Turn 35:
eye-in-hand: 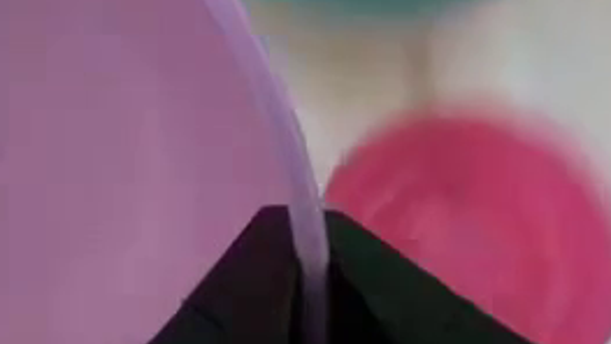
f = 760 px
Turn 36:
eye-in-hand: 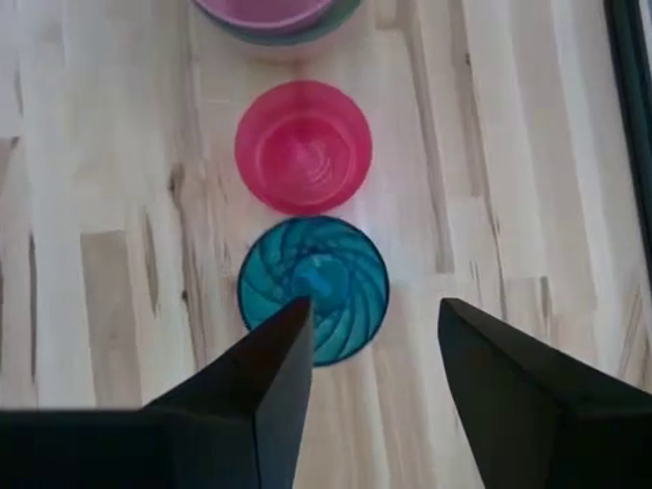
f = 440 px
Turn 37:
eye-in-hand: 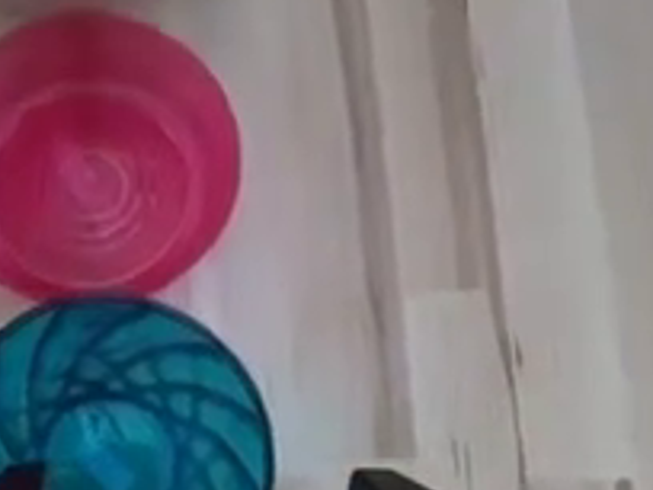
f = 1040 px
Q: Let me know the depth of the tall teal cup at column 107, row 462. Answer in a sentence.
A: The camera is 0.260 m from the tall teal cup at column 107, row 462.
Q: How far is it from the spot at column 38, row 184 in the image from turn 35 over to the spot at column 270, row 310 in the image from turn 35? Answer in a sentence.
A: It comes to 0.073 m.
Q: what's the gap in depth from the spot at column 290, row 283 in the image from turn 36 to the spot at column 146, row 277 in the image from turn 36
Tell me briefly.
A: by 0.156 m
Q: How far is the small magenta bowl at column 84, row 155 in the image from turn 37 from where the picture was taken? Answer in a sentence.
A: The depth is 0.430 m.
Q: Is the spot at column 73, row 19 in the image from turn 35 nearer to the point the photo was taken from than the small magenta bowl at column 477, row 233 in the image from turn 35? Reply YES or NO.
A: YES
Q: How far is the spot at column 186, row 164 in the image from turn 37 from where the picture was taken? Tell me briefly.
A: Somewhere near 0.437 m.
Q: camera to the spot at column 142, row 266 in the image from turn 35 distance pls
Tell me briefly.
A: 0.129 m from the camera.
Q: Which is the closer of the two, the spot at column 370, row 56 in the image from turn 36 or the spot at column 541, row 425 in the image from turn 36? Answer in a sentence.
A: Pretty sure it's the spot at column 541, row 425 in the image from turn 36.
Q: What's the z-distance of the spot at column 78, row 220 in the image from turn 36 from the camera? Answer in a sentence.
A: The camera is 0.424 m from the spot at column 78, row 220 in the image from turn 36.
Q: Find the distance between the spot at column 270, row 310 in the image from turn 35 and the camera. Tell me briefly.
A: Approximately 0.074 m.
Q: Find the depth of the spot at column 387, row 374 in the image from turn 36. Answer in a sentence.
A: It's roughly 0.417 m from the lens.
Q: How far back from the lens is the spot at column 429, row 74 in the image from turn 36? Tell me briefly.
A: 0.425 m or so.
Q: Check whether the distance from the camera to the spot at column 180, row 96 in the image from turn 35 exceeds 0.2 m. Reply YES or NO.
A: NO
